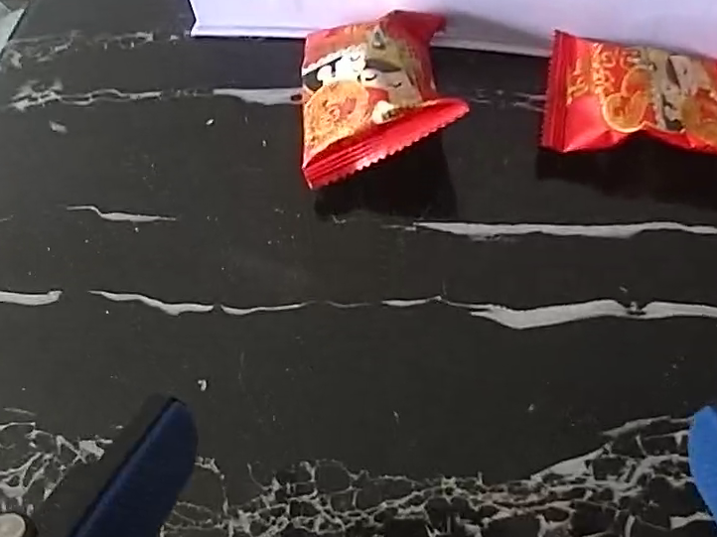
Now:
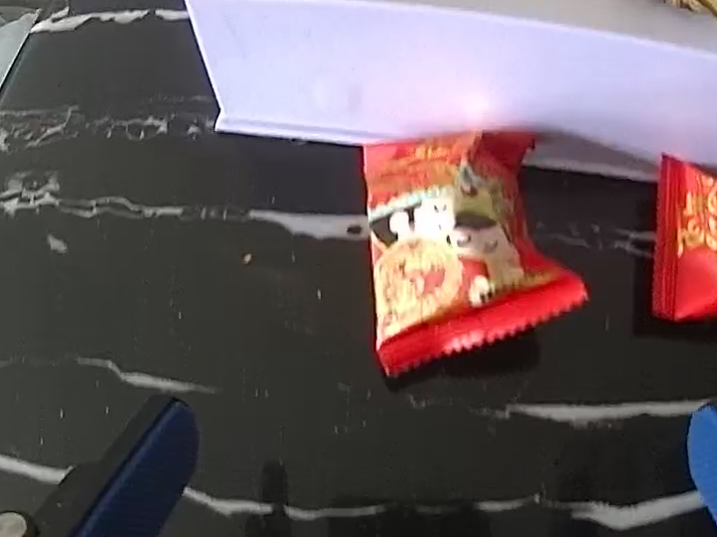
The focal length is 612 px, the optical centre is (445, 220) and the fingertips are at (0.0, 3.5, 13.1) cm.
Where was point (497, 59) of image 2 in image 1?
out of view
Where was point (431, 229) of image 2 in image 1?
[347, 73]
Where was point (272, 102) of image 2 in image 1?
[235, 6]
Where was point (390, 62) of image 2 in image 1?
out of view
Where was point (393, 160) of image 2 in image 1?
[326, 38]
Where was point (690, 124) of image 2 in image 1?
out of view
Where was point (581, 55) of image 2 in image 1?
out of view
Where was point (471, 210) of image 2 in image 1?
[379, 58]
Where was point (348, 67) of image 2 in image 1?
out of view
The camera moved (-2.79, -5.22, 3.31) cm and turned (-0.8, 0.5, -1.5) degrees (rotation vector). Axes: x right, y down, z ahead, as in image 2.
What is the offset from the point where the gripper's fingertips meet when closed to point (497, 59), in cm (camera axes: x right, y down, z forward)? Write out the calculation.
Same point in image 1: out of view, so can't triangulate
Depth by eye ≈ 15.9 cm
Right of the camera = (x − centre x) × depth / focal length = (497 − 445) × 15.9 / 612 = 1.4 cm
Down from the camera = (y − centre y) × depth / focal length = (59 − 220) × 15.9 / 612 = -4.2 cm
Offset = (right, down, depth) − fingertips = (1.4, -4.2, 15.9) − (0.0, 3.5, 13.1) = (1.4, -7.7, 2.8) cm
Is that point where the fingertips would close? no
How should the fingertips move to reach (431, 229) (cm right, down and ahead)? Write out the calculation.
Same point in image 1: (347, 73)
Lens distortion: small
With the camera's turn undone = (347, 73) rotated by (0.8, -0.5, 1.5) degrees = (345, 61)
Shift in y = 61 − 229 = -168 px
Pixels from centre = 61 − 220 = -159 px
Depth = (focal length × move down − pixels from centre × move ahead) / shift = (612 × (-5.22) − (-159) × 3.31) / (-168) = (-3194.64 − (-526.29)) / (-168) = -2668.35 / (-168) = 15.9 cm
Right of the camera = (x − centre x) × depth / focal length = (431 − 445) × 15.9 / 612 = -0.4 cm
Down from the camera = (y − centre y) × depth / focal length = (229 − 220) × 15.9 / 612 = 0.2 cm
Offset = (right, down, depth) − fingertips = (-0.4, 0.2, 15.9) − (0.0, 3.5, 13.1) = (-0.4, -3.3, 2.8) cm
Is that point where the fingertips would close? no
